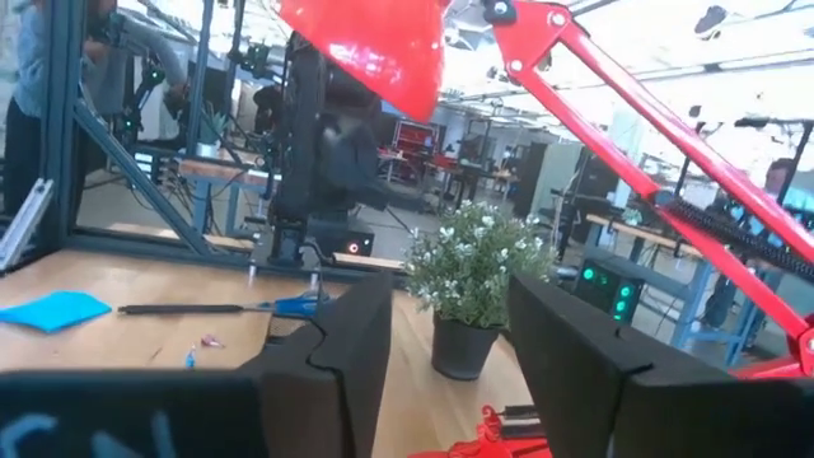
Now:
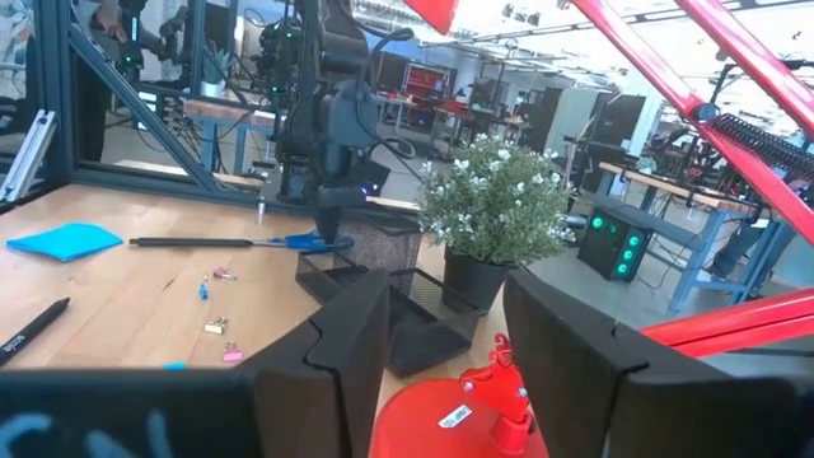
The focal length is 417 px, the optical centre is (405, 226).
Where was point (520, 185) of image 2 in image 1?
[504, 251]
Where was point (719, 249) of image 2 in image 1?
[709, 299]
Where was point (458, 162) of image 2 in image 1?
[443, 230]
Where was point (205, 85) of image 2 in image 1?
[201, 146]
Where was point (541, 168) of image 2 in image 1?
[523, 234]
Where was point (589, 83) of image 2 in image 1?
[572, 138]
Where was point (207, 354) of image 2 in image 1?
hidden
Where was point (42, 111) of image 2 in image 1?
[41, 180]
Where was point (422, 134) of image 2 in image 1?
[413, 188]
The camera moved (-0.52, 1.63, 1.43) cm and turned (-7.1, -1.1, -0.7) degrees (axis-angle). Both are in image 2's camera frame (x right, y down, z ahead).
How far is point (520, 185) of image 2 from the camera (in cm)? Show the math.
In image 1: (504, 251)
Lens distortion: small
Without the rotation = (504, 251) rotated by (7.1, 1.1, 0.7) degrees = (513, 201)
Parallax in y = 201 − 185 = 16 px
Pixels from centre = 201 − 226 = -25 px
Depth = (focal length × move down − pixels from centre × move ahead) ÷ parallax = (417 × 1.63 − (-25) × 1.43) ÷ 16 = (679.71 − (-35.75)) ÷ 16 = 715.46 ÷ 16 = 44.7 cm
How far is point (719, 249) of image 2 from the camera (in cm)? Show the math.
In image 1: (709, 299)
Lens distortion: small
Without the rotation = (709, 299) rotated by (7.1, 1.1, 0.7) degrees = (716, 251)
Parallax in x = 716 − 719 = -3 px, too small to triangulate
Depth ≈ 322.8 cm
